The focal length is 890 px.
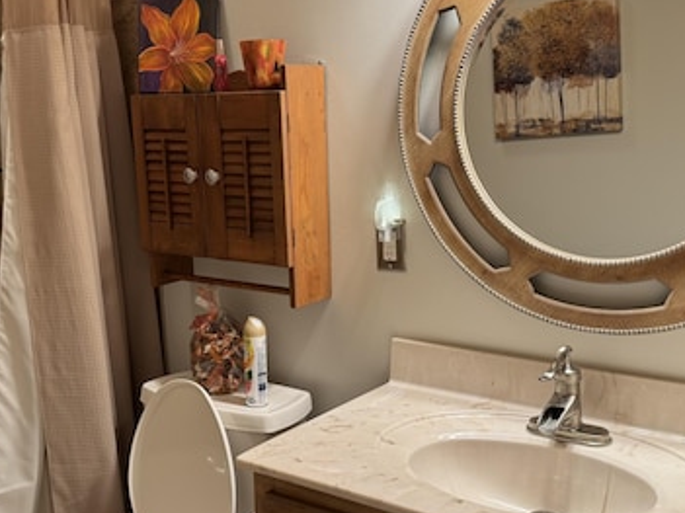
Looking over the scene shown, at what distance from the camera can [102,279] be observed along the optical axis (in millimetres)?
2282

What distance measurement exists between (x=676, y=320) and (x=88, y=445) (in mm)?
1429

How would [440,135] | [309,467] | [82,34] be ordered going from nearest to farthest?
[309,467] < [440,135] < [82,34]

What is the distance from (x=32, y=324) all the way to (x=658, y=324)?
4.79 ft

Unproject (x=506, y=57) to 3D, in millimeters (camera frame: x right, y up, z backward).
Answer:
(317, 385, -1732)

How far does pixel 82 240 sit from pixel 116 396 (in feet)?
1.46

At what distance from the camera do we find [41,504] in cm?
232

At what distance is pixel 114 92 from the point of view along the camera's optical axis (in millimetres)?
2310

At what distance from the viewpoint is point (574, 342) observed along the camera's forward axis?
175 centimetres

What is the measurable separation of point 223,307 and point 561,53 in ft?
3.57

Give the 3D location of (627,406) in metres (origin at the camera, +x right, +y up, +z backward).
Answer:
(0.53, -0.28, -1.69)

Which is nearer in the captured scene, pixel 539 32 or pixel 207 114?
pixel 539 32

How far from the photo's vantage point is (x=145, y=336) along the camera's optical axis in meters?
2.41

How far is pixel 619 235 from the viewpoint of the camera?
1655 mm

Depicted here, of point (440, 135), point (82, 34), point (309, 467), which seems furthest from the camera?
point (82, 34)

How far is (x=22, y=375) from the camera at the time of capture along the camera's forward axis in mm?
2282

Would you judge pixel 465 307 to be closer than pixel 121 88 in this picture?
Yes

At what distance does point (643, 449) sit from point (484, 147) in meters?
0.64

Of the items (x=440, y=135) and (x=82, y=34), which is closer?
(x=440, y=135)

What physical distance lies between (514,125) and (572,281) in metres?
0.32

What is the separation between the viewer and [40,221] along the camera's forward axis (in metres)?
2.17

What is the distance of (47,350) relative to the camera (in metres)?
2.19

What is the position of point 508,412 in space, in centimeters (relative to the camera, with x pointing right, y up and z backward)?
(33, -31, -179)
